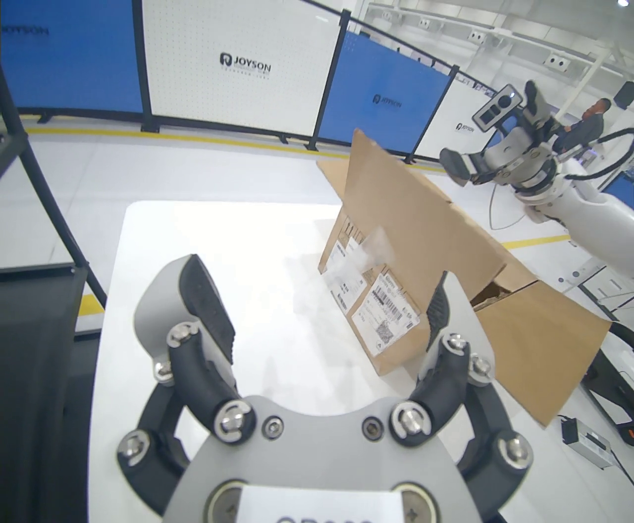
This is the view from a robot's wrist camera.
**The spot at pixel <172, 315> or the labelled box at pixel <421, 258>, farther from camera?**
labelled box at pixel <421, 258>

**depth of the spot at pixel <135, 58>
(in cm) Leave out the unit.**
155.9

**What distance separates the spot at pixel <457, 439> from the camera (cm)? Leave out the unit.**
33.0

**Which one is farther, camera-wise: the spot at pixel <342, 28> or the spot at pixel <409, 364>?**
spot at pixel <342, 28>

